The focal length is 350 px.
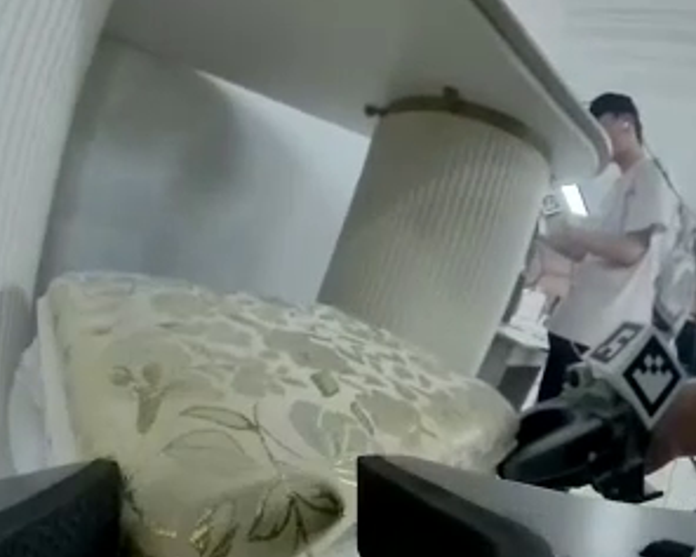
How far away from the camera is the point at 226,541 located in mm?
70

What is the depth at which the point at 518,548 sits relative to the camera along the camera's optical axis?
0.161 feet

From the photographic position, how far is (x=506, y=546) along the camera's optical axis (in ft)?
0.165

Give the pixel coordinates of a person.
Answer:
[626, 233]

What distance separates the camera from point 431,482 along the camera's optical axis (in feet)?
0.237

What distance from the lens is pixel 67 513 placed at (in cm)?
4.6

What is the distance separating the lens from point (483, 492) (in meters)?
0.066

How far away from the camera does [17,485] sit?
0.142 ft

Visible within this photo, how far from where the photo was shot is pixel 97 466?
0.212 ft

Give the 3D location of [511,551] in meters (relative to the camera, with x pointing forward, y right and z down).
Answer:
(0.049, 0.029, 0.042)
